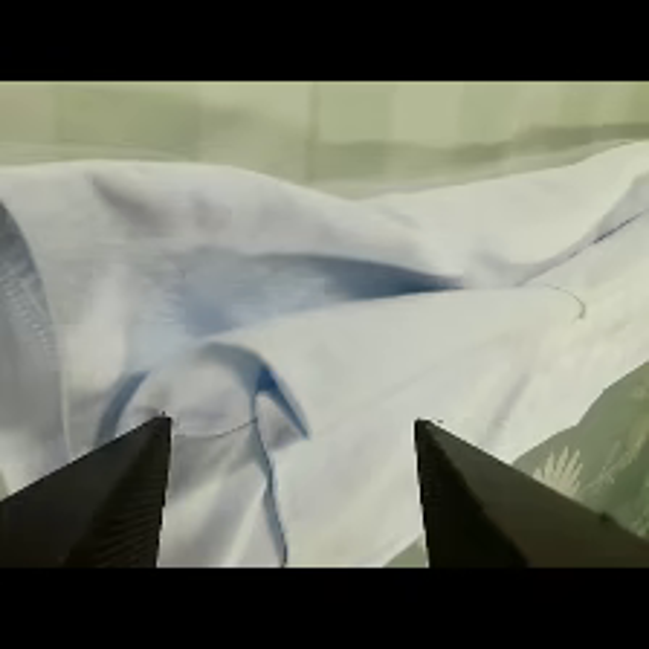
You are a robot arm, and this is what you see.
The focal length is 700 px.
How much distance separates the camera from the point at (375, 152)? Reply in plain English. The point at (375, 152) sits about 23.1 cm away.
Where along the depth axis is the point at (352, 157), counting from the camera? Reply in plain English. It's roughly 22.4 cm from the lens.
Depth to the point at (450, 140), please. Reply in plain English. I'd say 25.9 cm.
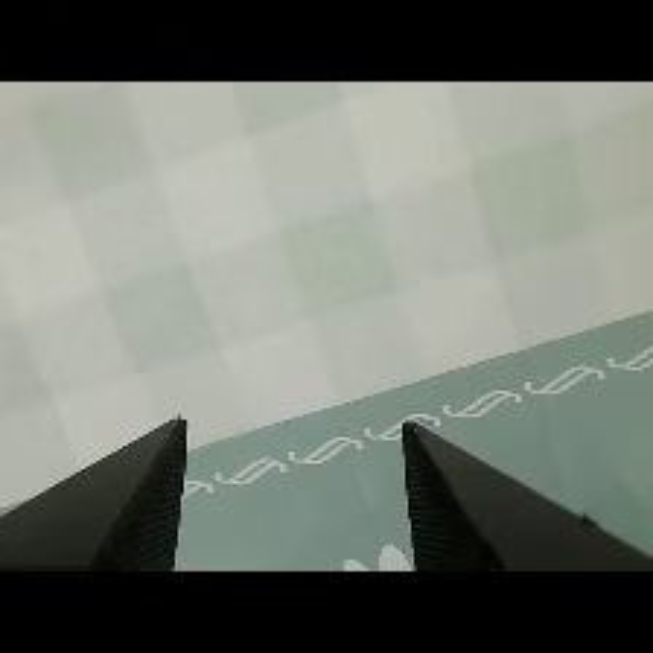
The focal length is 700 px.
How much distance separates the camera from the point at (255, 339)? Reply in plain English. The point at (255, 339) sits about 29.5 cm away.
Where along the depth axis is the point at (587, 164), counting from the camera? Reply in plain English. It's roughly 27.1 cm from the lens.
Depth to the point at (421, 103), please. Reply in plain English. I'd say 26.8 cm.
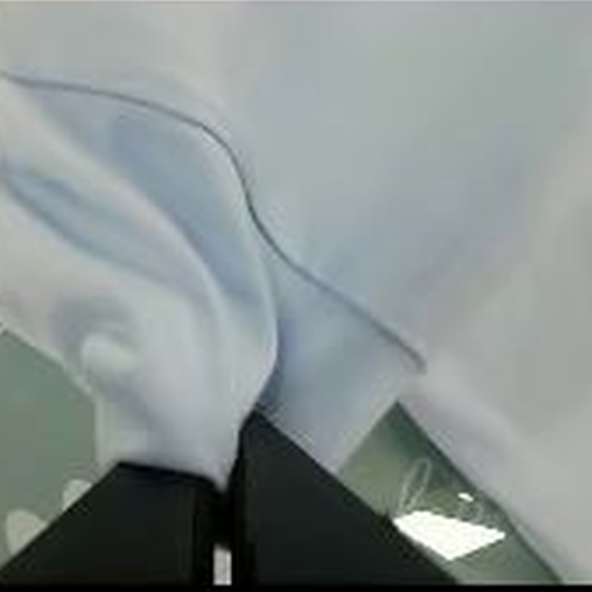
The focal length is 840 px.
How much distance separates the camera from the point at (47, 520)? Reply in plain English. The point at (47, 520) sits about 25.1 cm away.
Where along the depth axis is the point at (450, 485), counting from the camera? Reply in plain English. It's roughly 32.1 cm from the lens.
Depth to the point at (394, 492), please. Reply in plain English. I'd say 31.1 cm.
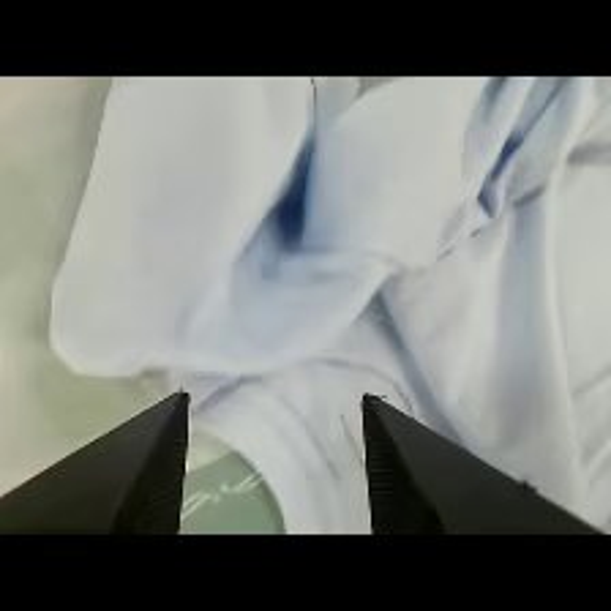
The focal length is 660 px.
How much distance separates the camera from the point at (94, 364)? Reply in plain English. The point at (94, 364) sits about 26.4 cm away.
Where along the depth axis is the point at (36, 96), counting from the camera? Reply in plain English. It's roughly 22.2 cm from the lens.
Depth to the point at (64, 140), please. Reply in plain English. I'd say 22.9 cm.
